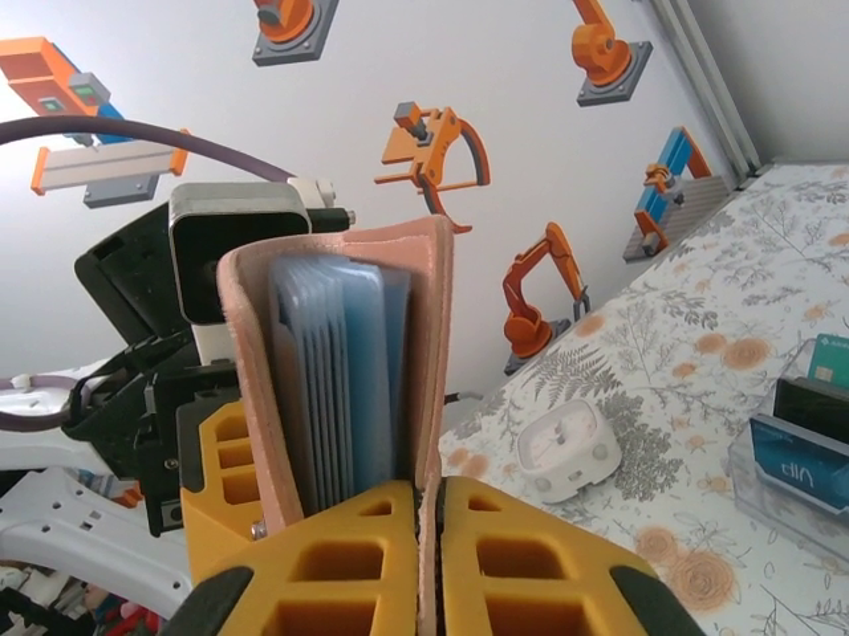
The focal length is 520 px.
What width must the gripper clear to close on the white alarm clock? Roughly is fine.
Somewhere near 9 centimeters.
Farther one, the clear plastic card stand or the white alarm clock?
Probably the white alarm clock.
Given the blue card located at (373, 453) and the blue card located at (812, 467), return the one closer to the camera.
The closer one is the blue card located at (373, 453).
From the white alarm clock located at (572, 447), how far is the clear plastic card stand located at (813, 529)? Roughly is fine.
About 18 centimeters, straight-line.
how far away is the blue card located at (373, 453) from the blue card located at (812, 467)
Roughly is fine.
I get 35 centimeters.
